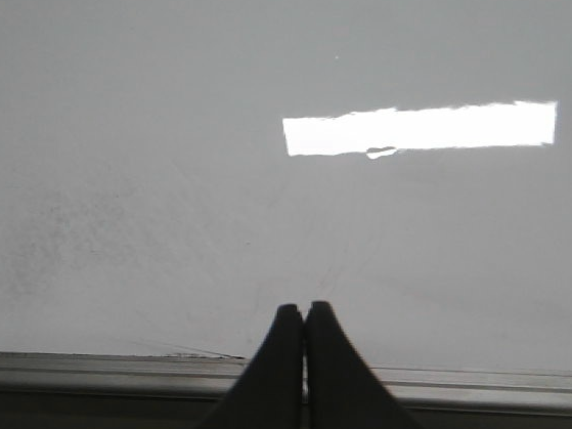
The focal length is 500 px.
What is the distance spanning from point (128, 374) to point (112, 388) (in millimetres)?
12

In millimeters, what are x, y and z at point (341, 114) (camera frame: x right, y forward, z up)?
(37, 334, 67)

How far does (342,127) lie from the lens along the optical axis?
1.083 feet

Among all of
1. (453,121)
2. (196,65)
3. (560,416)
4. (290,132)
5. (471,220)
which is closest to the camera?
(560,416)

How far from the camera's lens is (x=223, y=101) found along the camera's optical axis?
355 mm

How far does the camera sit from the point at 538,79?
31.2 centimetres

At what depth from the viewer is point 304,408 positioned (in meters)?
0.116

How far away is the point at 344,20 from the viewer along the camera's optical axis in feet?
1.159

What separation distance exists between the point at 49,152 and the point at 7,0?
0.490ft

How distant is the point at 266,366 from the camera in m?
0.085

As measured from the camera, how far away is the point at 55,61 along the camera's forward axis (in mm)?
394

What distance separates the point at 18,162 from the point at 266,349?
0.346 m

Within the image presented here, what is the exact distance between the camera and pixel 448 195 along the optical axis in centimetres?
30.1

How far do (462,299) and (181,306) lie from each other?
0.549 feet

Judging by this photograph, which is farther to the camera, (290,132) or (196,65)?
(196,65)

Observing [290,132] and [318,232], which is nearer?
[318,232]

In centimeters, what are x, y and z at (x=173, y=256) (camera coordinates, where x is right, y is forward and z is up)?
(-7.2, 32.6, -2.7)

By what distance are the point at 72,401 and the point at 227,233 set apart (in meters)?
0.141

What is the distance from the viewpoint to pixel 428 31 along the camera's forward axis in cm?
33.7

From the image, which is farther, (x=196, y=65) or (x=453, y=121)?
(x=196, y=65)

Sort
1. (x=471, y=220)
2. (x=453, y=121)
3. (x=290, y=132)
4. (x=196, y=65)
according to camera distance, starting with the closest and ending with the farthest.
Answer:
(x=471, y=220) < (x=453, y=121) < (x=290, y=132) < (x=196, y=65)

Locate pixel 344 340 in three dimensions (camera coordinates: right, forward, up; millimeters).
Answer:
(11, 94, -23)

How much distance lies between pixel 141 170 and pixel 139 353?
122 mm
